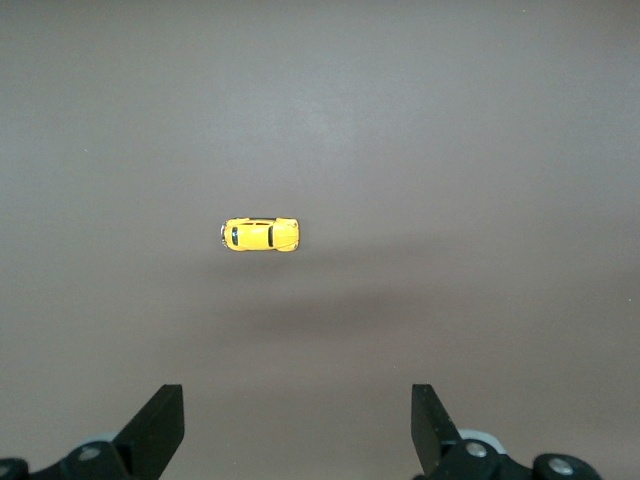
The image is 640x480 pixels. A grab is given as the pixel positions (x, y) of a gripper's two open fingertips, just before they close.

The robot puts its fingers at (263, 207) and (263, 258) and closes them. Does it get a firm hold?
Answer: Yes

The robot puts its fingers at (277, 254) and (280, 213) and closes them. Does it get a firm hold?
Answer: Yes

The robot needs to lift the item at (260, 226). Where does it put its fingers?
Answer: [[260, 211], [260, 254]]

